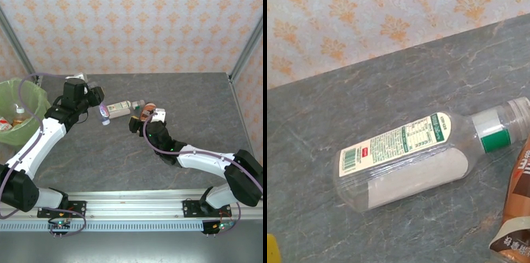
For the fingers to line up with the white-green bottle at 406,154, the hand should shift 1.0 inches to the left.
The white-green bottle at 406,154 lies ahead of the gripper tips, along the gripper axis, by 7.1 inches.
